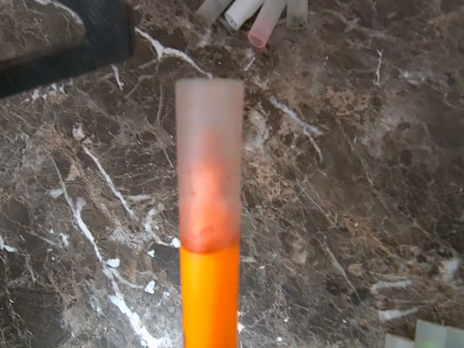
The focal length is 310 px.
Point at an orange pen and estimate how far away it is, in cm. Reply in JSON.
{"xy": [207, 98], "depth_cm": 6.4}
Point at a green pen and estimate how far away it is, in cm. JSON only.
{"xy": [461, 345], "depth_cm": 17.5}
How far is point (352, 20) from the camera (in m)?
0.228
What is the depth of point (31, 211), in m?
0.290
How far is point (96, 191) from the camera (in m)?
0.272
